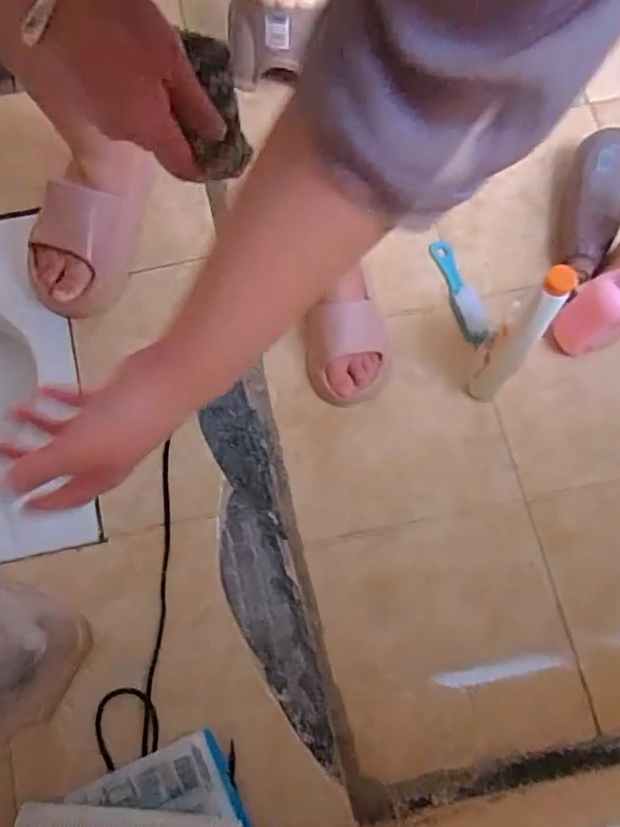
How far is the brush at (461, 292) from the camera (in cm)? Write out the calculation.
Edges: (436, 240), (483, 344)
True size across the line of sight: about 16.3 cm
Size in pixels = sqrt((483 - 436)^2 + (344 - 240)^2) = 114 px
Focal length: about 590 px
Distance from the camera = focal length * true size / size in pixels = 590 * 16.3 / 114 = 84.4 cm
